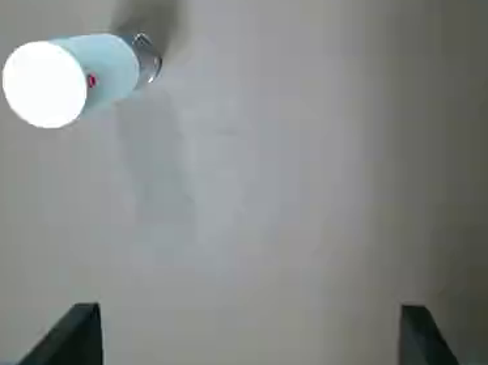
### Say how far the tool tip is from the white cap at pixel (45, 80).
25.8cm

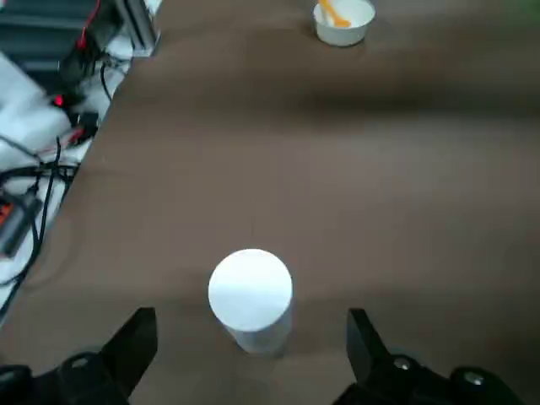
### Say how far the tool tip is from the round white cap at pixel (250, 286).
7.3cm

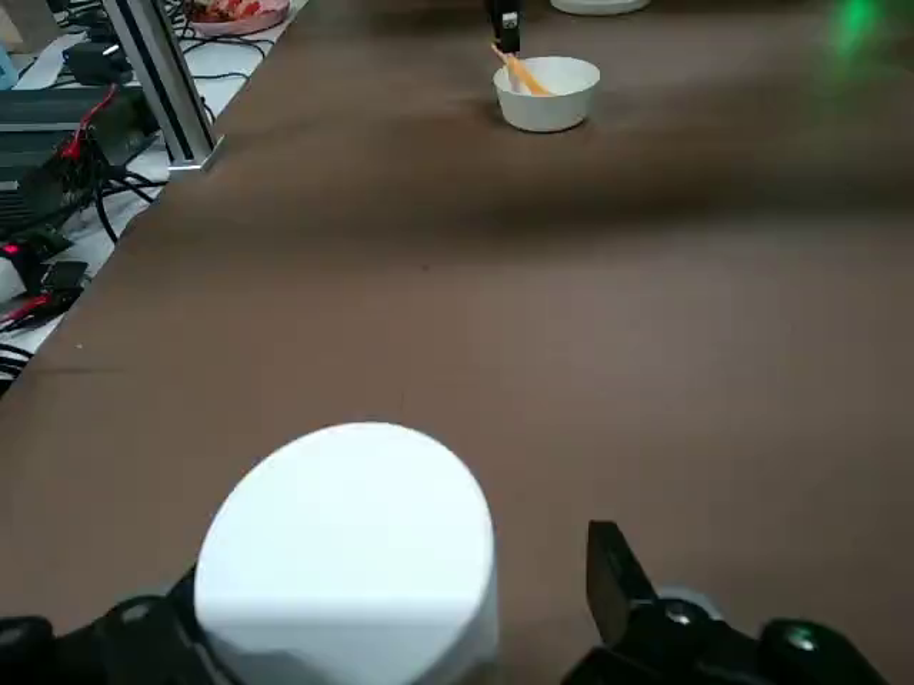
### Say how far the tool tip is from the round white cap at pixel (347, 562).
5.2cm

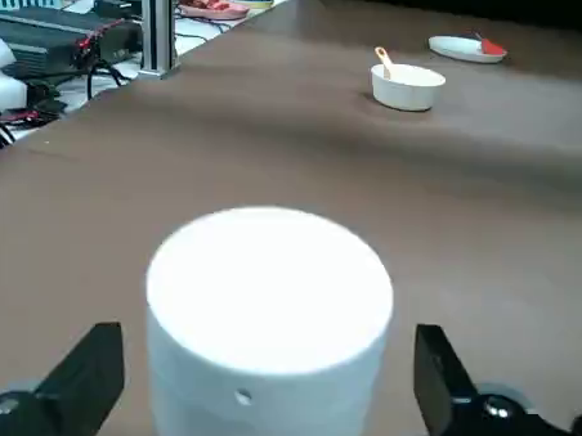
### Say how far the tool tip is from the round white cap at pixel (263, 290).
4.8cm

